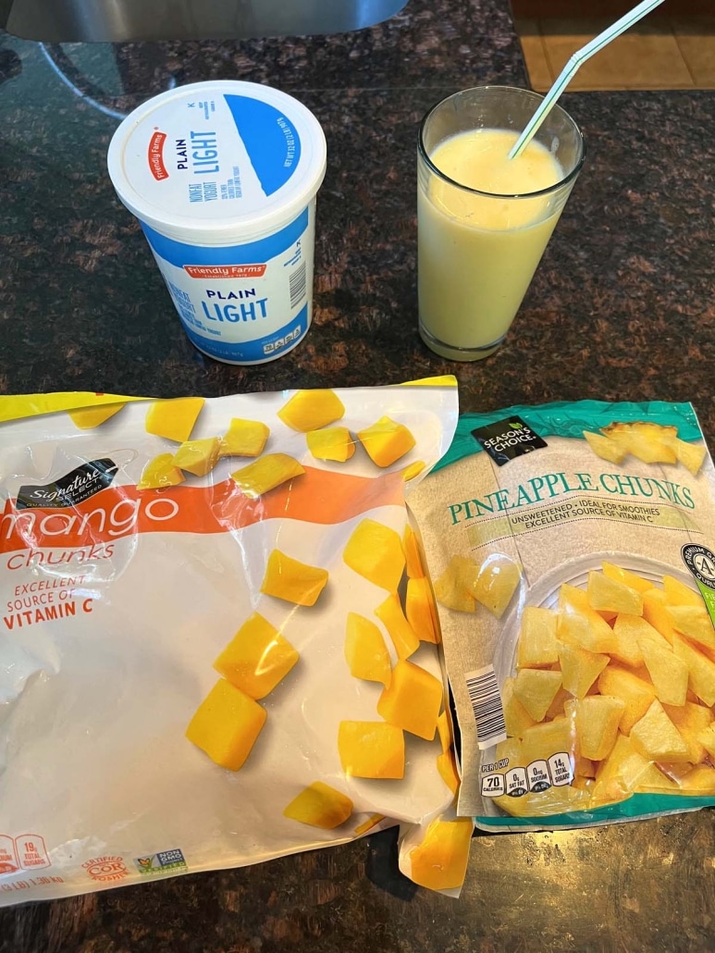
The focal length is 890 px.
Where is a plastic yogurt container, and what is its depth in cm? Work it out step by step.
Position in the image: (228, 210)
Edges: (197, 84), (262, 362)
Apparent size = √((262 − 197)² + (362 − 84)²) = 285 px
Real size ≈ 15.0 cm
Distance from the camera = focal length × real size ÷ apparent size = 890 × 15.0 ÷ 285 = 46.8 cm
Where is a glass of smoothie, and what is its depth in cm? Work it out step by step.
Position in the image: (486, 212)
Edges: (454, 358), (513, 88)
Apparent size = √((513 − 454)² + (358 − 88)²) = 276 px
Real size ≈ 15.4 cm
Distance from the camera = focal length × real size ÷ apparent size = 890 × 15.4 ÷ 276 = 49.7 cm
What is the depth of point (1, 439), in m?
0.473
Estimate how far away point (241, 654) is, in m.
0.424
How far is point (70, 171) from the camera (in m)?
0.637
